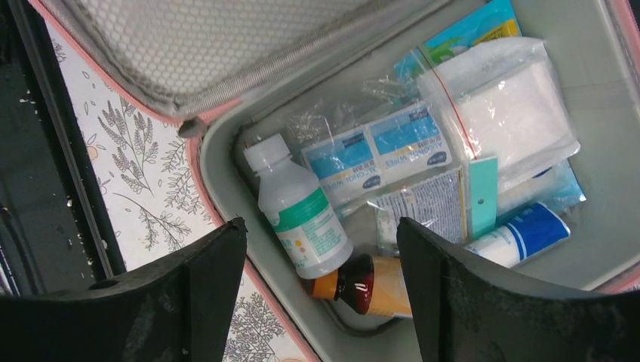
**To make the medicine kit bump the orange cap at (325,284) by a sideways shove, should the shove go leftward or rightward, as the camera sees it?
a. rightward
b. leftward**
b

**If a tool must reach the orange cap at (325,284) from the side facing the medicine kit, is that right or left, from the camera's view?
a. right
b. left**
a

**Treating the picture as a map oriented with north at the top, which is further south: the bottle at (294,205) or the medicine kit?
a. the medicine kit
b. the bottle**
b

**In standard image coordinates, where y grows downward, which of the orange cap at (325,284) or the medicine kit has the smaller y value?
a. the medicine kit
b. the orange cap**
a

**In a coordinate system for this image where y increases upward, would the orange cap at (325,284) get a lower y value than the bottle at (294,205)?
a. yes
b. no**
a

